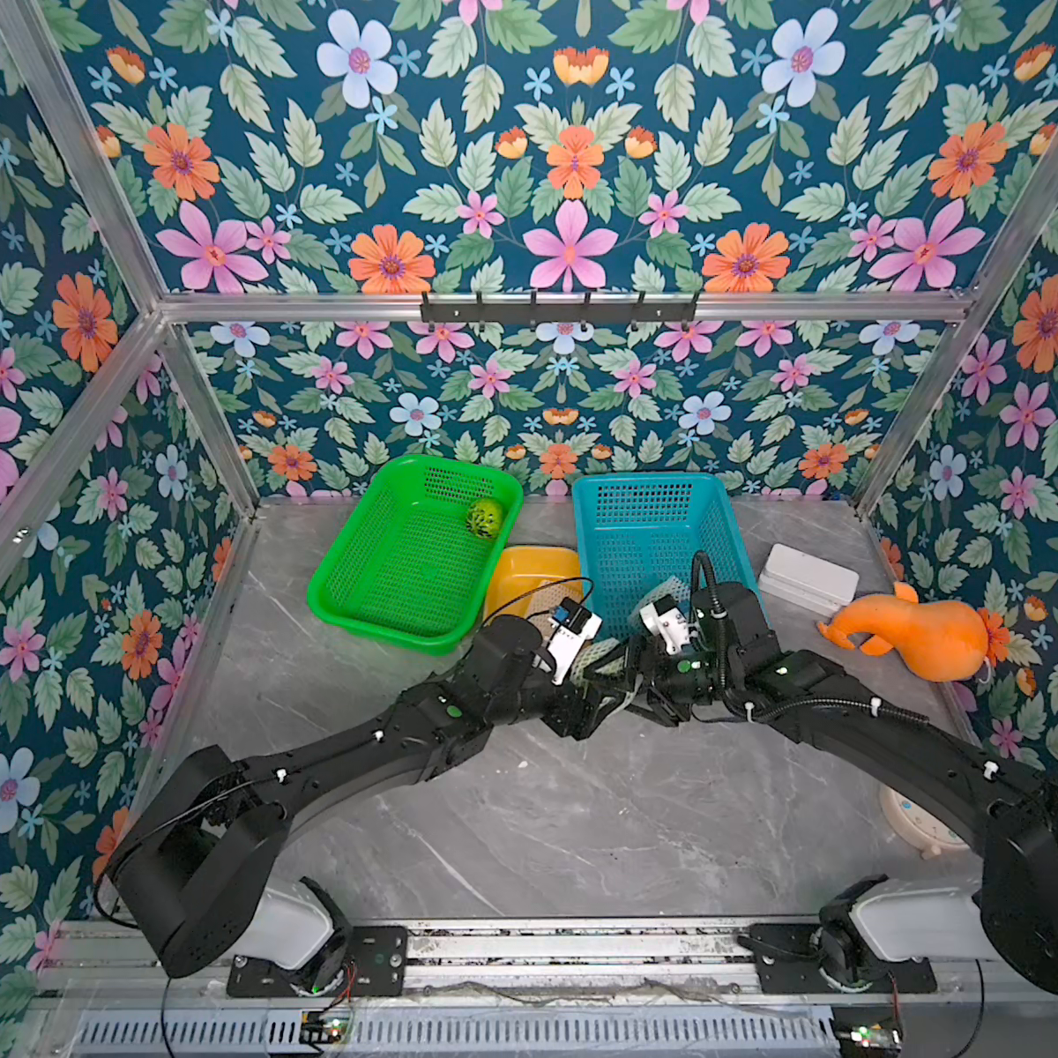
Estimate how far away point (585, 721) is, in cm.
72.1
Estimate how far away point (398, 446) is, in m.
1.160
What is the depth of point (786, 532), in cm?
118.7
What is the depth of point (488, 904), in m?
0.799
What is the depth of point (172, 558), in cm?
103.8
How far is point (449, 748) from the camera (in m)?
0.608
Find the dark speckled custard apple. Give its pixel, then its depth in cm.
(483, 519), 111.1 cm
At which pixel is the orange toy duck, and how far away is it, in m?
(931, 641), 0.938 m
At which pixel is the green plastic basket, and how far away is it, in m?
(408, 569), 1.117 m
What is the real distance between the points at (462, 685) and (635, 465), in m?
0.687
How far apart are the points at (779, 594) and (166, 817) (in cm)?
93.4
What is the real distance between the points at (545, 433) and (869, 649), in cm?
63.6
